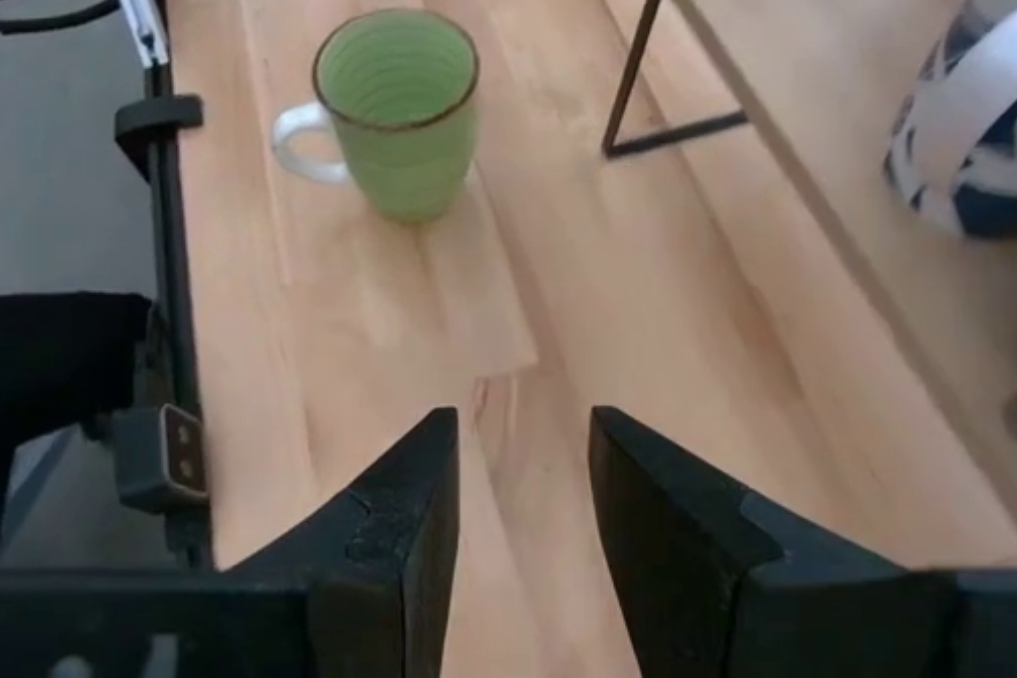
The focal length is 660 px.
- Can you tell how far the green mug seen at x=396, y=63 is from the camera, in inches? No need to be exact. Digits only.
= 15
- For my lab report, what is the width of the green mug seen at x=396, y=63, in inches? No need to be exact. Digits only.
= 4
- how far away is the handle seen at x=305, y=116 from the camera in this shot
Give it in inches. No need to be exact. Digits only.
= 14
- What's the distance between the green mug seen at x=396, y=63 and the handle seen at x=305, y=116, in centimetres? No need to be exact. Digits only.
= 6
